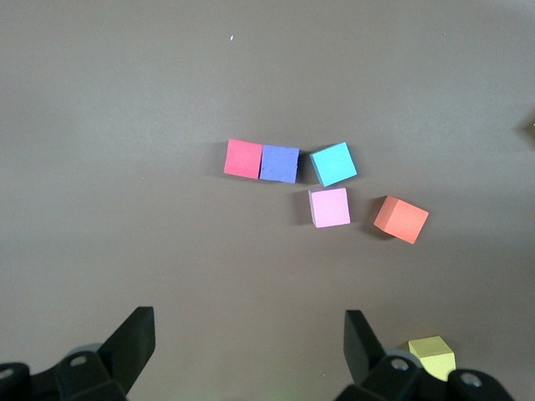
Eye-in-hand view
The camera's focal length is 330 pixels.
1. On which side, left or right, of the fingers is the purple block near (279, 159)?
Should be right.
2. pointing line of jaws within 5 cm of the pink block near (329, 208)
No
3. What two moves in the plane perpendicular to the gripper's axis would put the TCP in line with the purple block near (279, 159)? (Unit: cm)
You'd move 2.6 cm right and 10.4 cm up.
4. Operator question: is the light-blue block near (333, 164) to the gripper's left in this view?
No
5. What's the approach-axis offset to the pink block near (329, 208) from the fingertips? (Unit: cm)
Looks like 40.1 cm.
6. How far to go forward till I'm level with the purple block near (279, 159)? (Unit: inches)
I'd say 15.6 in.
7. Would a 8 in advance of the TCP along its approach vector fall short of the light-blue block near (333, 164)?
Yes
